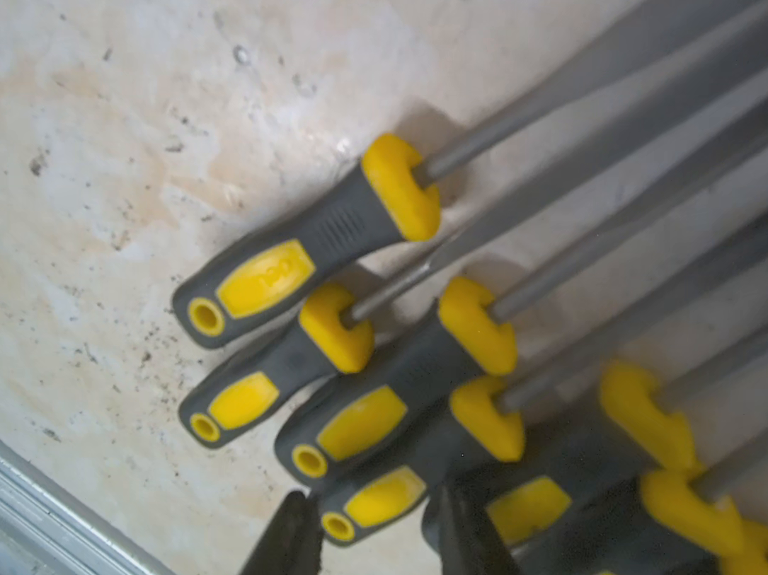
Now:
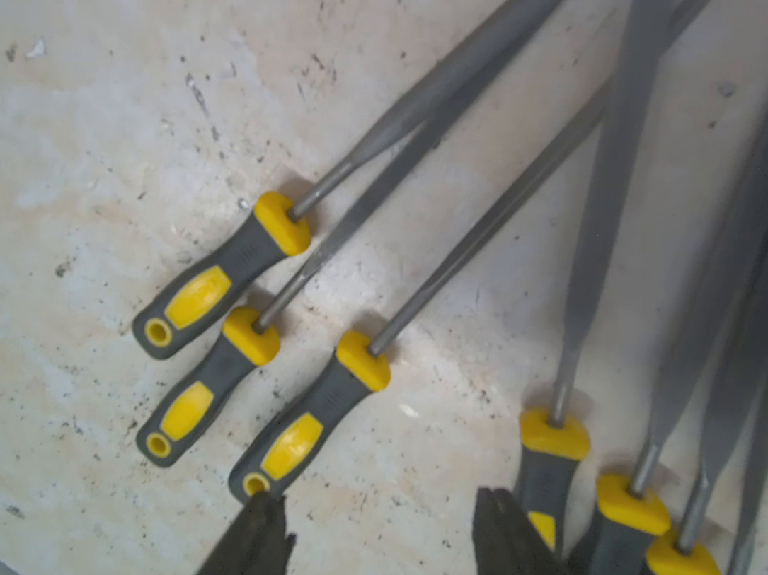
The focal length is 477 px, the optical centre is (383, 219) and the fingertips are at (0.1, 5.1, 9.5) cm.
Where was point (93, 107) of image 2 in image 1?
out of view
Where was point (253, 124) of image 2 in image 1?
out of view
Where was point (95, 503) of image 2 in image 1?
[123, 435]
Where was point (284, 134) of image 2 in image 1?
out of view
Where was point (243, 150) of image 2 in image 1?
out of view
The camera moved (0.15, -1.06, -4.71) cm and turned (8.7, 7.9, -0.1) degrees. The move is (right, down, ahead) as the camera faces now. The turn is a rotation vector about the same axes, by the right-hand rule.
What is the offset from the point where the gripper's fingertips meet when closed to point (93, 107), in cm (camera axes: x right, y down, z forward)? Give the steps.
Match in image 1: out of view, so can't triangulate
Depth ≈ 13.4 cm
Right of the camera ≈ -8.1 cm
Down from the camera ≈ -3.0 cm
Offset = (right, down, depth) - fingertips = (-8.1, -3.0, 13.4) - (0.1, 5.1, 9.5) = (-8.2, -8.1, 3.9) cm
Between the fingers? no
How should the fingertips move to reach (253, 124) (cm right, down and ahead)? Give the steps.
Match in image 1: out of view, so can't triangulate
Depth ≈ 12.4 cm
Right of the camera ≈ -3.4 cm
Down from the camera ≈ -2.3 cm
Offset = (right, down, depth) - fingertips = (-3.4, -2.3, 12.4) - (0.1, 5.1, 9.5) = (-3.5, -7.4, 2.9) cm
Between the fingers? no
